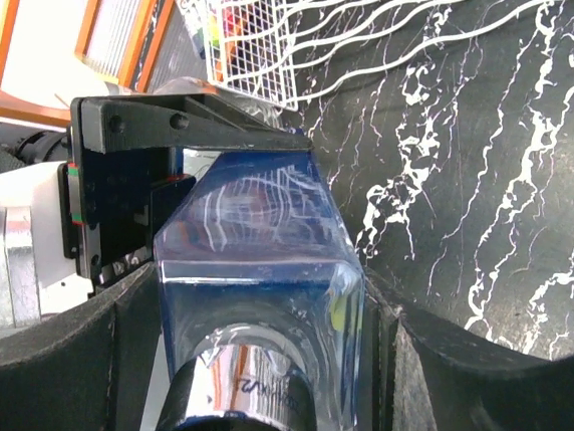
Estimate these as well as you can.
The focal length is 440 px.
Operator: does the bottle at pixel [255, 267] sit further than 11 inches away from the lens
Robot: No.
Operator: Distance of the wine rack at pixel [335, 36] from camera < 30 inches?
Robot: Yes.
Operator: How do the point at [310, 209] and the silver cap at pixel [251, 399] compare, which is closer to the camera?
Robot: The silver cap at pixel [251, 399].
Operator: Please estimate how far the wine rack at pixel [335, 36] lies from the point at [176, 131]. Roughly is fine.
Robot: About 15 inches.
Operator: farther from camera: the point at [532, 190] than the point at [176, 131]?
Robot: Yes.
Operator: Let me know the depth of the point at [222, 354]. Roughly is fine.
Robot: About 4 inches.
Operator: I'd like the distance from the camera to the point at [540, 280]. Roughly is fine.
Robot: About 15 inches.
